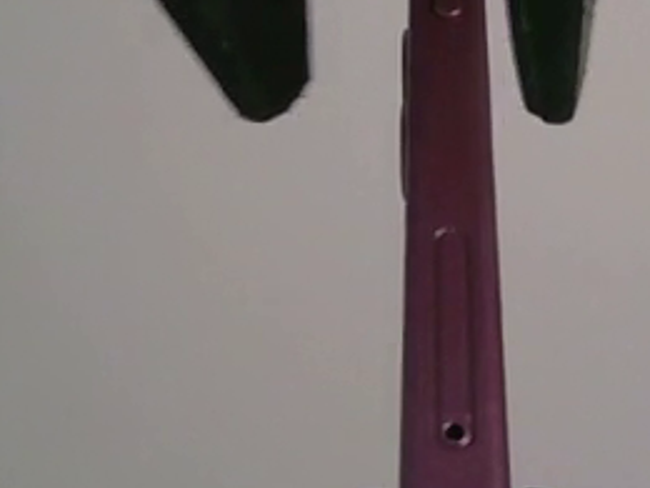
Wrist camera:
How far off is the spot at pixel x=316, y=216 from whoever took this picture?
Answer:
around 0.519 meters
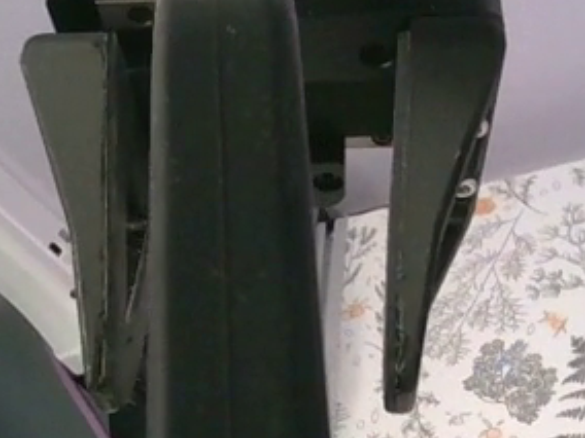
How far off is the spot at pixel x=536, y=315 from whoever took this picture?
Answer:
around 0.611 meters
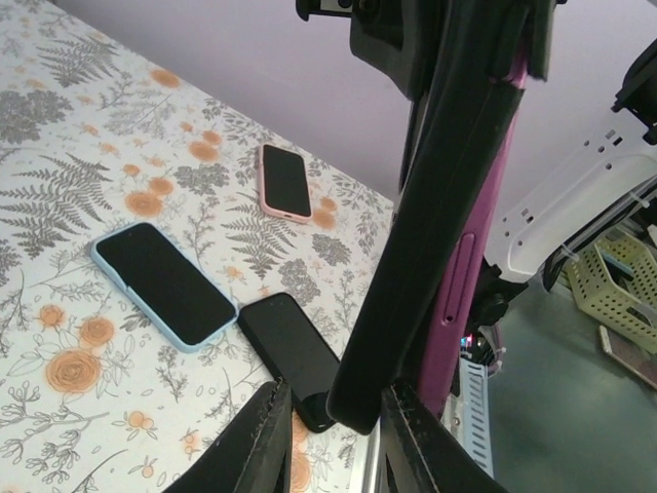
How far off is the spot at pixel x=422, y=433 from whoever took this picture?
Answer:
around 0.067 meters
